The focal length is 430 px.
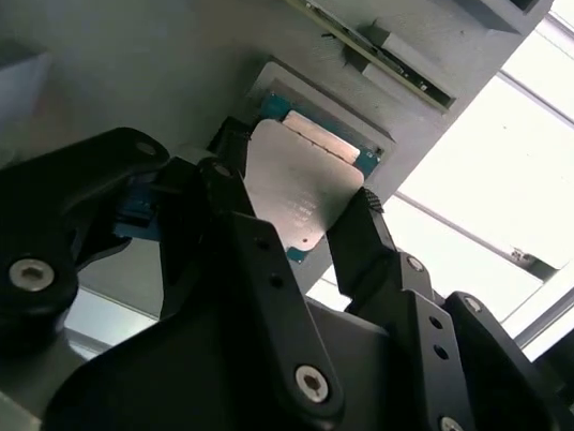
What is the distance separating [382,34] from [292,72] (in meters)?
0.034

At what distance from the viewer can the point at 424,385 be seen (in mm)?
77

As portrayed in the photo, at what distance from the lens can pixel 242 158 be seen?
12.8 centimetres

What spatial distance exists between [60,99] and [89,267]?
0.078 metres

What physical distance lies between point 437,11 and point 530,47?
0.141ft

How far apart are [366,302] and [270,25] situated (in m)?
0.099

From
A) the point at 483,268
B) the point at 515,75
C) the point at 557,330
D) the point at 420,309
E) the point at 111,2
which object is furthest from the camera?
the point at 557,330

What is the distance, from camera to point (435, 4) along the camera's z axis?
0.475ft

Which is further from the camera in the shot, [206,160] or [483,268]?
[483,268]

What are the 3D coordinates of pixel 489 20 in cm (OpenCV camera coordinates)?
(6.6, -6.4, 13.8)

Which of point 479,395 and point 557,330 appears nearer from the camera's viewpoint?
point 479,395

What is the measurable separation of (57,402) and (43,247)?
0.98 inches

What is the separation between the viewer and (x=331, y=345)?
3.28 inches

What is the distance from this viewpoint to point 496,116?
173mm

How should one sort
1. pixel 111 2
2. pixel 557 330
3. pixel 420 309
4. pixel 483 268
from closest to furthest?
pixel 420 309 < pixel 111 2 < pixel 483 268 < pixel 557 330

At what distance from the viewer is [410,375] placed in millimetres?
81

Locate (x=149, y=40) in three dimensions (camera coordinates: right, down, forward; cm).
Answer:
(-4.9, -6.3, 14.7)

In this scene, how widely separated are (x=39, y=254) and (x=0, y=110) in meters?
0.099

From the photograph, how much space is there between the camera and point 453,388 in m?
0.081

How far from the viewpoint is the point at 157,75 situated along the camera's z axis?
6.01 inches

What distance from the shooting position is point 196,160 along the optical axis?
12.1cm

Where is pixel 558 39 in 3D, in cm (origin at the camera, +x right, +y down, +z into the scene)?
(10.2, -6.6, 16.0)

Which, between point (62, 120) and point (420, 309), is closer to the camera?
point (420, 309)
